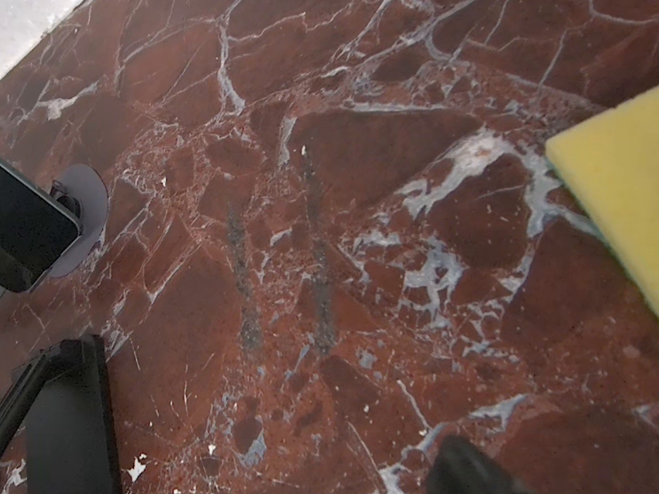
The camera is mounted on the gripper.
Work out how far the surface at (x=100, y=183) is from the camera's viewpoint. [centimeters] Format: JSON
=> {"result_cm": 33}
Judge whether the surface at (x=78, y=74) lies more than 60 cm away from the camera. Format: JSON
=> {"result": false}
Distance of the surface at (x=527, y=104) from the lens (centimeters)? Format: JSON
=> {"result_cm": 25}
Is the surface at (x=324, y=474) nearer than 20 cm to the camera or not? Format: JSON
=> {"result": false}
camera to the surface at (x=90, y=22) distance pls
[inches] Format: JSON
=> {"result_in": 15}
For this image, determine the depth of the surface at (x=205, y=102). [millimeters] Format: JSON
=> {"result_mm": 313}
